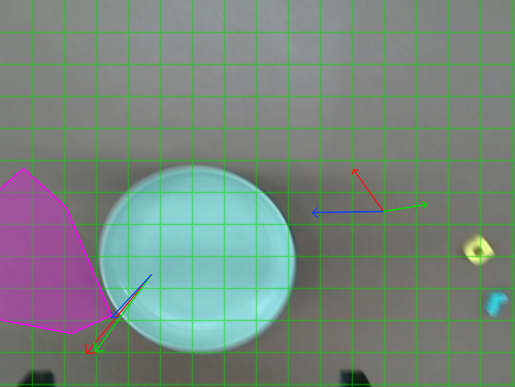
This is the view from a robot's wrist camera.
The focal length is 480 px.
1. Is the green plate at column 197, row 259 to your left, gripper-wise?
yes
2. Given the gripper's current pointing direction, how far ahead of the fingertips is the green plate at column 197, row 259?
34.5 cm
